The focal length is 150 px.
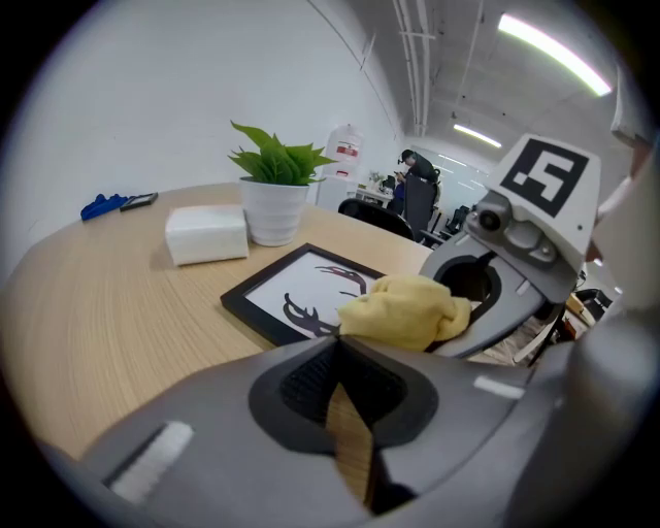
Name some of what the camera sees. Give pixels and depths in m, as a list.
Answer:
- cloth (408,309): 0.080 m

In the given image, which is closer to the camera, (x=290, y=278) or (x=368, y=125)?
(x=290, y=278)

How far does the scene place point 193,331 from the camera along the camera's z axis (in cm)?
9.8

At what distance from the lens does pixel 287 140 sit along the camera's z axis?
88.7cm

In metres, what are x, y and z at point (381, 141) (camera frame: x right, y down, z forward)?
(0.905, -2.182, 2.297)

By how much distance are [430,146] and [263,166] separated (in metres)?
5.40

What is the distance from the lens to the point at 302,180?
0.21 meters

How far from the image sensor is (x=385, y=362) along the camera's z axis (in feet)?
0.23

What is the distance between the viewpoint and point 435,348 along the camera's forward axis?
8.7 cm

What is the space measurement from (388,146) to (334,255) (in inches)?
148.24

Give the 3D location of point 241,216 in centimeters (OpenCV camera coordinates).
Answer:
(-11.5, -6.1, 18.1)

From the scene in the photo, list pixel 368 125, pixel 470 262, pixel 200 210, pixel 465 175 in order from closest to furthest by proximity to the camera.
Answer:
pixel 470 262 → pixel 200 210 → pixel 368 125 → pixel 465 175

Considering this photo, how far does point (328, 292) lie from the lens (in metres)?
0.17

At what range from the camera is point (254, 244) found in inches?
9.00

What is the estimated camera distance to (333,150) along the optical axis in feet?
4.09

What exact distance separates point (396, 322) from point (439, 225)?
17.396 ft

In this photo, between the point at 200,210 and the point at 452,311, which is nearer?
the point at 452,311

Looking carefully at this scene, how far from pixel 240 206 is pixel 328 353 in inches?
8.82
